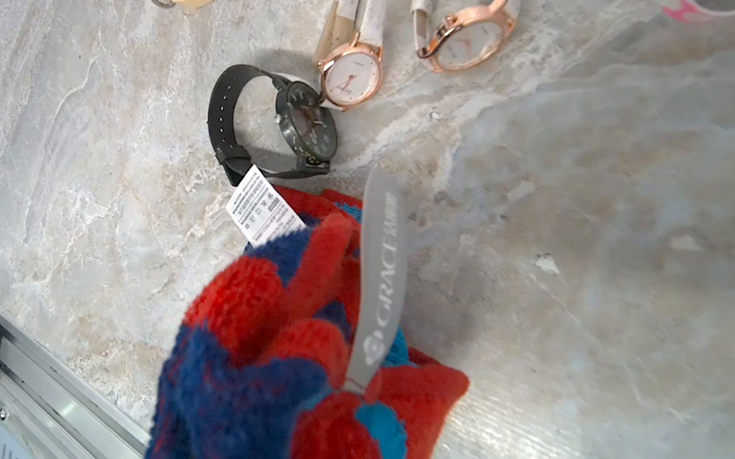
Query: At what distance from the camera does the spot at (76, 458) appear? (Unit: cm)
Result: roughly 31.3 cm
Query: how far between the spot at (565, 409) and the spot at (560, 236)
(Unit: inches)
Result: roughly 2.6 in
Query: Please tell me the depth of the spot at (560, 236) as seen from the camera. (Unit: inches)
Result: roughly 8.1 in
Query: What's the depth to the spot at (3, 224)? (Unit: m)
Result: roughly 0.339 m
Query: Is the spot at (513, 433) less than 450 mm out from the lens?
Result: yes
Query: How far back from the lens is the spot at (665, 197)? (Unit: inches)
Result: roughly 7.7 in
